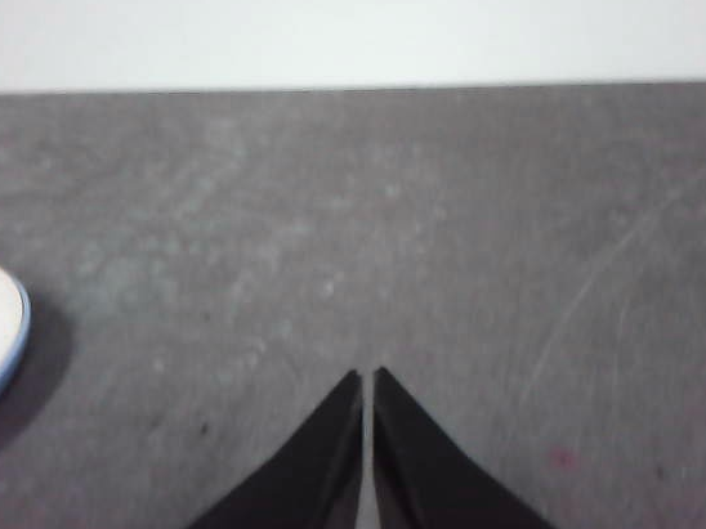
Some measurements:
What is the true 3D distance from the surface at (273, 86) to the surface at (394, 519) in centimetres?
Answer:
68.1 centimeters.
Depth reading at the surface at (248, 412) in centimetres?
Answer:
27.8 centimeters.
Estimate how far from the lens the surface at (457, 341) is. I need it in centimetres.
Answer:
31.2 centimeters.
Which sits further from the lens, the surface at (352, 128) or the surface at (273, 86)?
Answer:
The surface at (273, 86).
